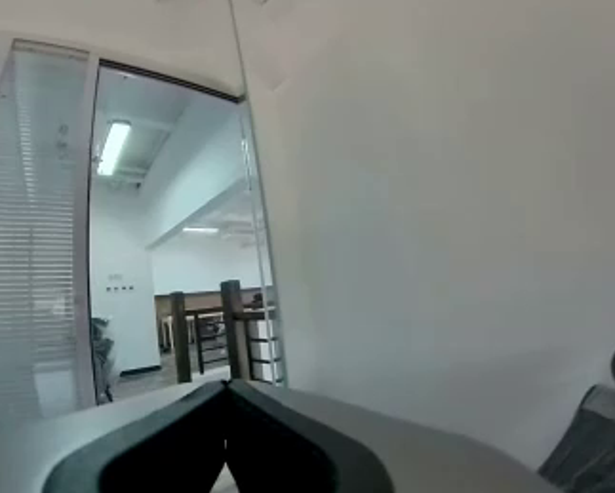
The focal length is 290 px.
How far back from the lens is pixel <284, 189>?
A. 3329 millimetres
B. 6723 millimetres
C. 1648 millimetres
C.
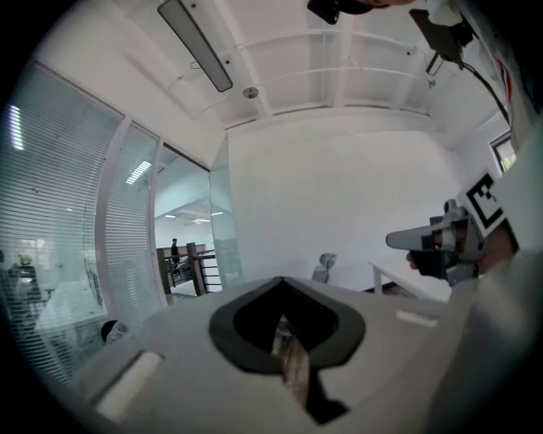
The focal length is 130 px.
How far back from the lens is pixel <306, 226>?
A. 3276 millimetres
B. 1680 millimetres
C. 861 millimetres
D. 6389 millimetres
B.
